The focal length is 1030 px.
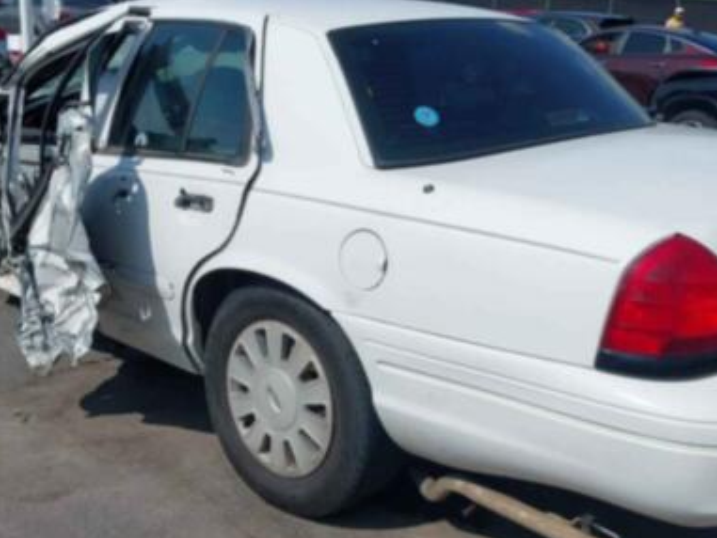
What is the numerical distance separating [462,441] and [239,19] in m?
1.79

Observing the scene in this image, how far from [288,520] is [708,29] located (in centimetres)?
2817

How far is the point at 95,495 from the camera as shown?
3723 millimetres

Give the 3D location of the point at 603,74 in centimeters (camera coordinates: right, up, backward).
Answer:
(103, 82, -428)

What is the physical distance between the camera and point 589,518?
292cm

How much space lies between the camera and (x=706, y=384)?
101 inches

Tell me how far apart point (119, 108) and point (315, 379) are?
5.09ft

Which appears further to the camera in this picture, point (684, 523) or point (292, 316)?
point (292, 316)

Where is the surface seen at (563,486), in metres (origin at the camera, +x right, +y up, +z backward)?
(0.56, -0.59, -2.77)

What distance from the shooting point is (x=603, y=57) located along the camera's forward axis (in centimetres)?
1454

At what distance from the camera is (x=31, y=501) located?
3.68 metres

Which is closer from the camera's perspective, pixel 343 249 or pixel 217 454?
pixel 343 249

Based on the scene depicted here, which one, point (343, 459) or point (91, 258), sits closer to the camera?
point (343, 459)

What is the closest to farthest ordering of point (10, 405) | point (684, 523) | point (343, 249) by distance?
point (684, 523)
point (343, 249)
point (10, 405)

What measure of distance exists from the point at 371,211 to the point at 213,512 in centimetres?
128

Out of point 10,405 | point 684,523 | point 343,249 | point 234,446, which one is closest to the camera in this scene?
point 684,523

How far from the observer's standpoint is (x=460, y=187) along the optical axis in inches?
116

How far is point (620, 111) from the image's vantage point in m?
4.02

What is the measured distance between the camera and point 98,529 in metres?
3.49

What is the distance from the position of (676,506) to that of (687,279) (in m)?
0.57

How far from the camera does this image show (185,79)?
3918mm

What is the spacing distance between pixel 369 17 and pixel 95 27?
1.32 metres

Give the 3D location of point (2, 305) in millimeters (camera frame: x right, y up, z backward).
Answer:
(-2021, -208, -5887)
